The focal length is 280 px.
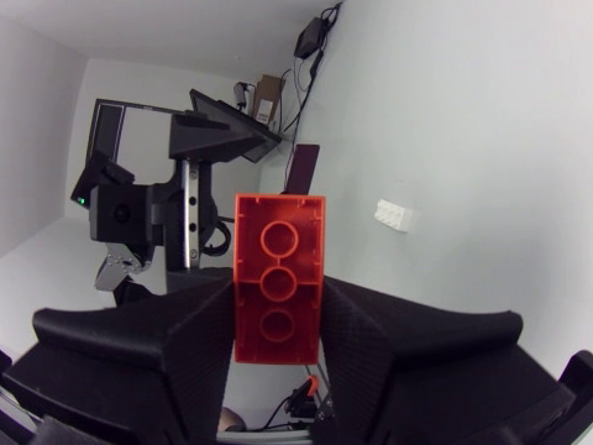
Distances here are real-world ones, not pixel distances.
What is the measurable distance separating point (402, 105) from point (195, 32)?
1.506 m

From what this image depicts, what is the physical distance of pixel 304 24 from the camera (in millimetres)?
1032

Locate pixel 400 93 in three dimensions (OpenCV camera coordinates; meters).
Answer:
(0.180, -0.216, 0.419)

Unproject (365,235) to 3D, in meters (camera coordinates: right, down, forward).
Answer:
(0.118, 0.023, 0.474)

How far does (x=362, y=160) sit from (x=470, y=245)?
0.305 m

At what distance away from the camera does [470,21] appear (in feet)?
0.836

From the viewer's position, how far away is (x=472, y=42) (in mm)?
257

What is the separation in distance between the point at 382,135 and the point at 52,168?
295.5 centimetres

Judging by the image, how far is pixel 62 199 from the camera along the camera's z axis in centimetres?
227.3

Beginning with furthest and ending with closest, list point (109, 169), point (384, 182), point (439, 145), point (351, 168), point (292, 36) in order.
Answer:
point (292, 36), point (351, 168), point (384, 182), point (439, 145), point (109, 169)

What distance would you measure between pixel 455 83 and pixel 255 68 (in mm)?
2031

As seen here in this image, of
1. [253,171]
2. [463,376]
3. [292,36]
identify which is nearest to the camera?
[463,376]

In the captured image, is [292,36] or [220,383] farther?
[292,36]

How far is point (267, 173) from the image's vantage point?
143.1cm

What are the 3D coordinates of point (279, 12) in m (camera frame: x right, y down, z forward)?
(-0.060, -0.895, 0.963)

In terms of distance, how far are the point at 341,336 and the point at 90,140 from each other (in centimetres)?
315.0

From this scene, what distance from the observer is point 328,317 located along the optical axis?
0.094 meters

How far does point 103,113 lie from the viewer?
2189 mm

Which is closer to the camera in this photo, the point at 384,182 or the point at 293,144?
the point at 384,182

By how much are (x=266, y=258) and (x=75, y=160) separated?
322.0 cm

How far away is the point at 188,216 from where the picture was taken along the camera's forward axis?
194mm

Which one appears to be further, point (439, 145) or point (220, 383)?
point (439, 145)

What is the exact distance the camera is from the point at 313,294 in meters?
0.106
